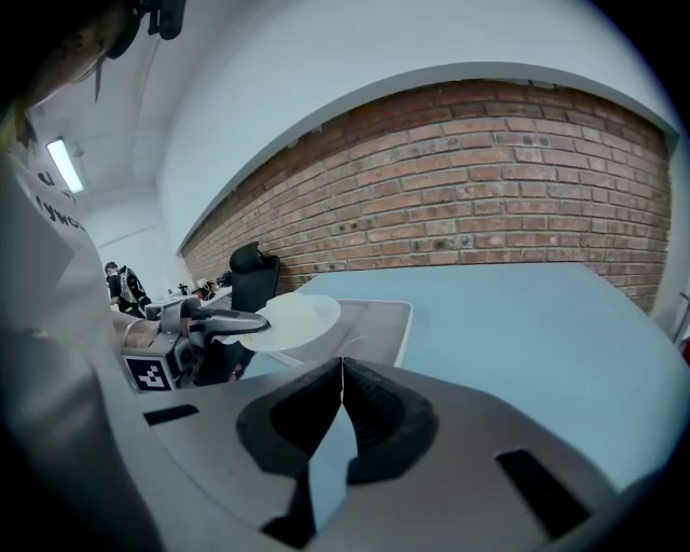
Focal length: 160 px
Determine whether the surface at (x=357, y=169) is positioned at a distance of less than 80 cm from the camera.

Yes

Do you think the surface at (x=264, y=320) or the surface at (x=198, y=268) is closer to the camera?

Looks like the surface at (x=264, y=320).

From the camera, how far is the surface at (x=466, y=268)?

It's roughly 50.2 cm from the lens.

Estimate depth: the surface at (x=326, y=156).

62.6 cm from the camera.

